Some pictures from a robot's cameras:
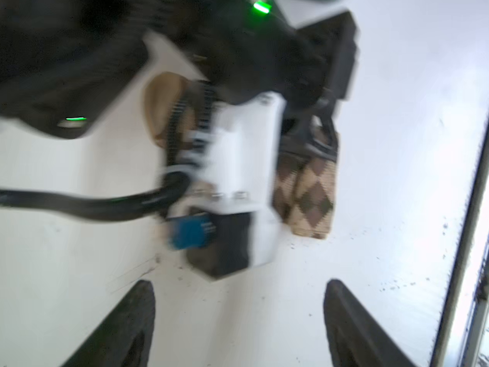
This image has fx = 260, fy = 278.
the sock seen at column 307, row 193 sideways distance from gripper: right by 5.8 centimeters
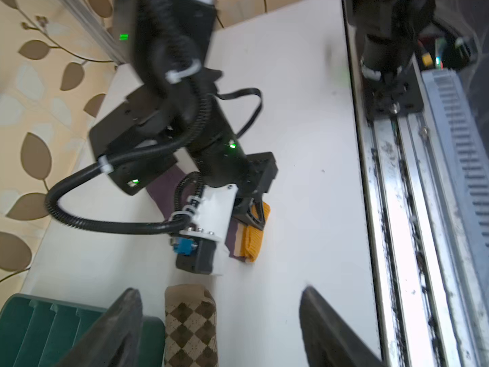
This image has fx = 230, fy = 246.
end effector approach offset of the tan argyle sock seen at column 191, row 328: 13.5 centimeters
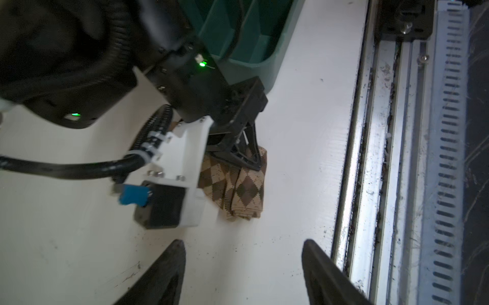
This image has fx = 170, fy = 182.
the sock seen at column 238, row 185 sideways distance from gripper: left by 0.5 centimeters
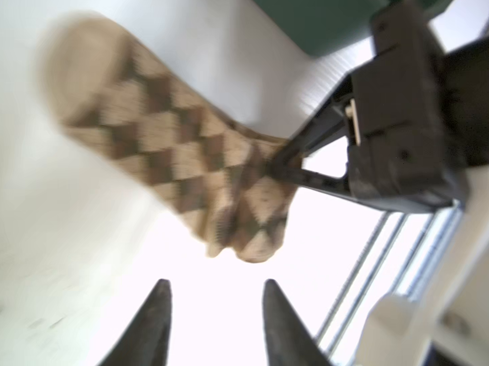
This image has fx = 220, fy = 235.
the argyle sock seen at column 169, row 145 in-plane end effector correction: left by 3.6 centimeters; up by 2.3 centimeters
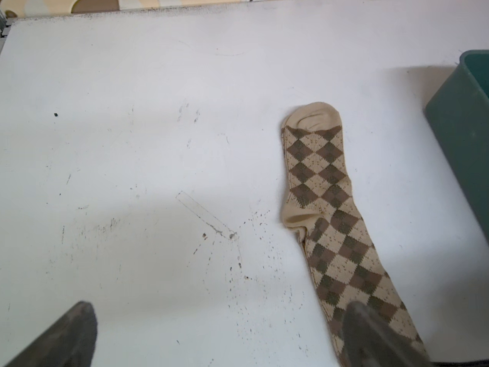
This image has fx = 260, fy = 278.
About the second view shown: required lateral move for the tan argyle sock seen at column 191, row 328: left
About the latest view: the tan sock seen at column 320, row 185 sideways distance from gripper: right by 12.9 centimeters
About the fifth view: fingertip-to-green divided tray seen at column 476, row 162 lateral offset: right by 31.2 centimeters
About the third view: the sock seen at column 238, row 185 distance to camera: 21.7 centimeters
